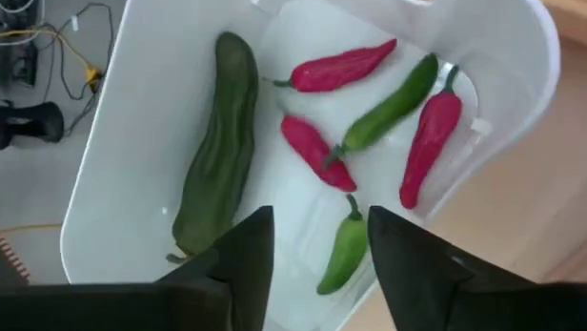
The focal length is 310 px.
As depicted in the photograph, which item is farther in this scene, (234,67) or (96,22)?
(96,22)

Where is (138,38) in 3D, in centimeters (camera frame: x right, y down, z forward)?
(-6.5, -5.3, 12.9)

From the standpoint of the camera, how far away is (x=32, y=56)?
195.3cm

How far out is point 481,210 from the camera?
0.142m

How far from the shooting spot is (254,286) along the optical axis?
0.077 m

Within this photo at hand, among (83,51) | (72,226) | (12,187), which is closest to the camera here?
(72,226)

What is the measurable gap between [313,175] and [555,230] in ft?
0.366

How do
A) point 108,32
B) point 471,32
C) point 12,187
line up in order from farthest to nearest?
1. point 12,187
2. point 108,32
3. point 471,32

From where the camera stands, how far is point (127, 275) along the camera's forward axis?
7.03 inches

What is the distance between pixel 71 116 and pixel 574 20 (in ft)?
7.323

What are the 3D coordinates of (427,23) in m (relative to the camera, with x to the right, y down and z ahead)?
(0.050, -0.053, 0.115)

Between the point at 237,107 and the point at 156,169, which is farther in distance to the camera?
the point at 156,169

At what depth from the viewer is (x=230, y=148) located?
0.166 meters

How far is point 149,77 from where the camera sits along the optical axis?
0.470 feet

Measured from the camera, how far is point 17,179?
2.285 meters

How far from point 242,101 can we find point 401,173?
88 mm

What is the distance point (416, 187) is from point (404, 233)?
0.070 m

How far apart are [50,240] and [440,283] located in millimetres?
2780

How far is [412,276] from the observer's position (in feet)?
0.244

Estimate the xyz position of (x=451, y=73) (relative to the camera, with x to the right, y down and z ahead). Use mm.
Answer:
(70, -41, 137)

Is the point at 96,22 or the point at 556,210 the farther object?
the point at 96,22

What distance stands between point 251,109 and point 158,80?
0.047 metres

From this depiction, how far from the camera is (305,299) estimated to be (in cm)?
18.7
